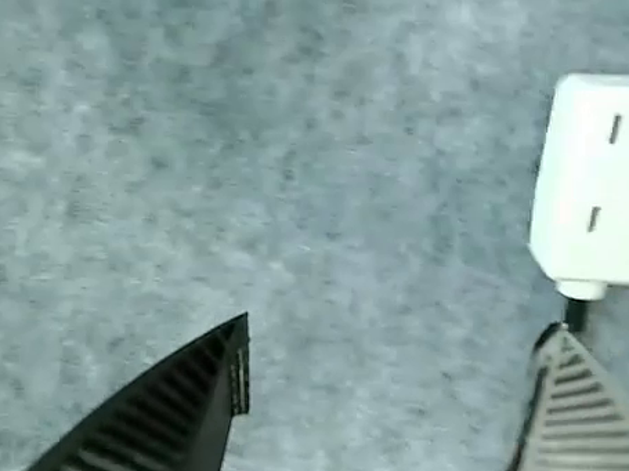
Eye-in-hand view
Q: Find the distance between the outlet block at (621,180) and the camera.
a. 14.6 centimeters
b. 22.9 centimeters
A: a
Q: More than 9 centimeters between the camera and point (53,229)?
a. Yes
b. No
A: a
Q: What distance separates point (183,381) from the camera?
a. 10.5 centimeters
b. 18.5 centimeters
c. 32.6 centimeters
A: a
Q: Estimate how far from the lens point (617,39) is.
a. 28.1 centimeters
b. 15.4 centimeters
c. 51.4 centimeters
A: b
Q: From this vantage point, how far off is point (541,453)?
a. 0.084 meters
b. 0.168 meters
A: a
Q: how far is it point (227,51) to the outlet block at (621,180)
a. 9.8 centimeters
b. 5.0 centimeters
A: a
